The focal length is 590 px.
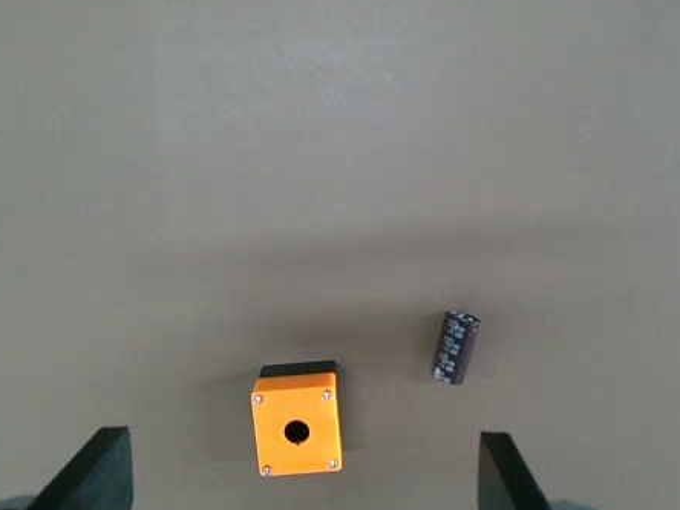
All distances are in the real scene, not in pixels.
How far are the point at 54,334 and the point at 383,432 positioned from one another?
32.4 cm

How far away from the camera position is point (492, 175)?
1.720 ft

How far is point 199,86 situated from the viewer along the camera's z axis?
51.2 centimetres

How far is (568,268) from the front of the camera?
54.0 cm

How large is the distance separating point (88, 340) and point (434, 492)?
14.26 inches

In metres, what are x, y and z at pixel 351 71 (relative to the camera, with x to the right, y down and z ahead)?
(0.010, -0.160, 0.508)

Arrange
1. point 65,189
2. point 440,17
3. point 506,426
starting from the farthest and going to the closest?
point 506,426, point 65,189, point 440,17

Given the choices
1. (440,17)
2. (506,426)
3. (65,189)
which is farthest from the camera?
(506,426)

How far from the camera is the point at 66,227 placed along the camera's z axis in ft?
1.77

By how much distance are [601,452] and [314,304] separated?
0.31m

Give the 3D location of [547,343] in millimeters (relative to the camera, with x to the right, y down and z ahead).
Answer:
(194, 83, 555)

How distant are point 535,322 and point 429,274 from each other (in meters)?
0.11

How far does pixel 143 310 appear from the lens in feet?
1.82

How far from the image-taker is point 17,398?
0.57 m

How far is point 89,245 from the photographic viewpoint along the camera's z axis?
0.54 metres

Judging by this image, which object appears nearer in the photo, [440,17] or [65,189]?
[440,17]

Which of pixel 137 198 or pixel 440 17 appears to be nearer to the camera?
pixel 440 17

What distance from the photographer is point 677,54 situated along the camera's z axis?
1.643 ft

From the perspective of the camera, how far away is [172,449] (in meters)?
0.58

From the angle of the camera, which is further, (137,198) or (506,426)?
(506,426)

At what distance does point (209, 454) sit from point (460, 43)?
0.45 metres

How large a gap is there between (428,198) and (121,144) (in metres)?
0.28

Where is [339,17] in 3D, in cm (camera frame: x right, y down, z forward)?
(-0.1, -20.4, 49.9)
